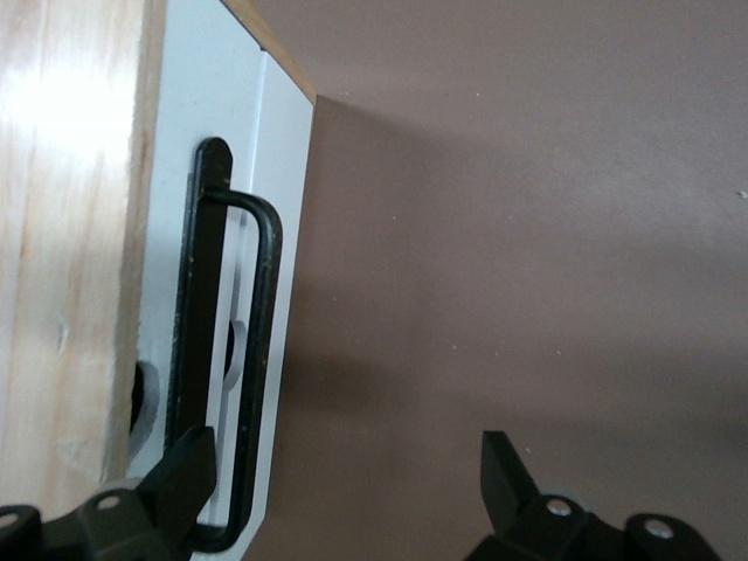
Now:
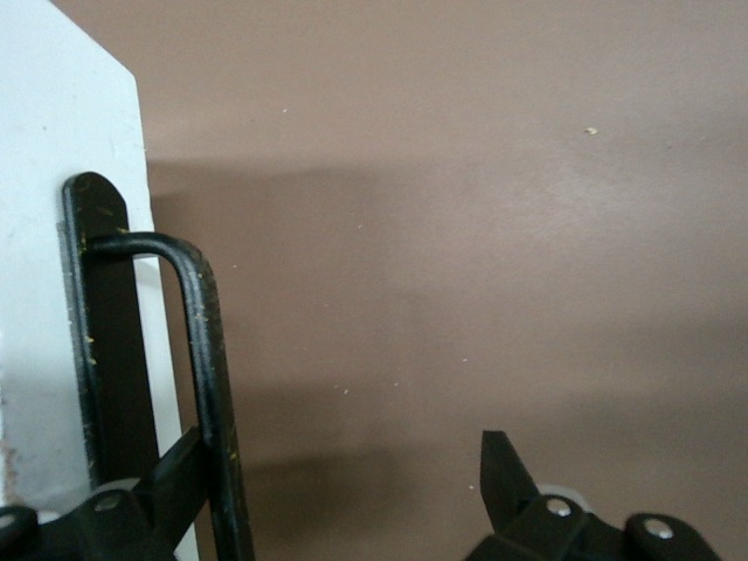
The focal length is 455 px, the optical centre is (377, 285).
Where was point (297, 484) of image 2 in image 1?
[392, 407]
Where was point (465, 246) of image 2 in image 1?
[592, 263]
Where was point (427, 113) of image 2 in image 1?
[601, 139]
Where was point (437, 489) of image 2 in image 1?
hidden
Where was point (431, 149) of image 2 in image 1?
[594, 172]
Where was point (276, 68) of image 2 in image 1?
[482, 57]
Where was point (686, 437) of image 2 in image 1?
[715, 470]
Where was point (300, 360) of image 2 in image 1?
[425, 314]
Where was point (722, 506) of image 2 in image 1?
[722, 529]
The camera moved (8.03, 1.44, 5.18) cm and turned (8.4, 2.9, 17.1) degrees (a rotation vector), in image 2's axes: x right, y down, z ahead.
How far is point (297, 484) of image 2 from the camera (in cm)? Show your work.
In image 1: (392, 407)
Lens distortion: small
Without the rotation = (392, 407) rotated by (-8.4, -2.9, -17.1) degrees = (417, 474)
Disparity in x = 417 - 297 = 120 px
Pixels from centre = 417 - 377 = 40 px
Depth = (focal length * move right - pixels from centre * move ahead) / disparity = (455 * 8.03 - 40 * 5.18) / 120 = (3653.65 - 207.2) / 120 = 3446.45 / 120 = 28.7 cm
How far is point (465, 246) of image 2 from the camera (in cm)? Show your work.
In image 1: (592, 263)
Lens distortion: small
Without the rotation = (592, 263) rotated by (-8.4, -2.9, -17.1) degrees = (558, 271)
Disparity in x = 558 - 465 = 93 px
Pixels from centre = 558 - 377 = 181 px
Depth = (focal length * move right - pixels from centre * move ahead) / disparity = (455 * 8.03 - 181 * 5.18) / 93 = (3653.65 - 937.58) / 93 = 2716.07 / 93 = 29.2 cm
